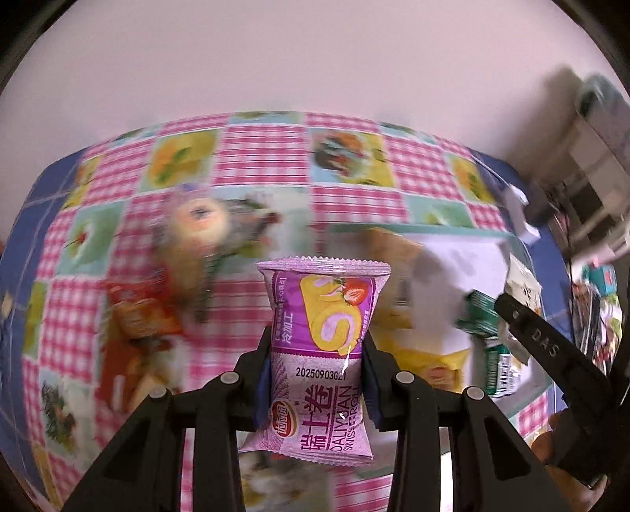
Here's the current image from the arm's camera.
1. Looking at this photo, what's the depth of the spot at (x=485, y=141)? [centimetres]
38.2 cm
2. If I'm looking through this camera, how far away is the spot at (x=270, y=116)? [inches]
12.8 in
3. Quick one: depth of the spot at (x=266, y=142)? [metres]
0.302 m
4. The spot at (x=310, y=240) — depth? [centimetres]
25.3 cm
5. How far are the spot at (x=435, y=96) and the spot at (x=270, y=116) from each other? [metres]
0.293 m
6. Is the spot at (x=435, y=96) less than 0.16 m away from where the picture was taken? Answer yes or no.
no
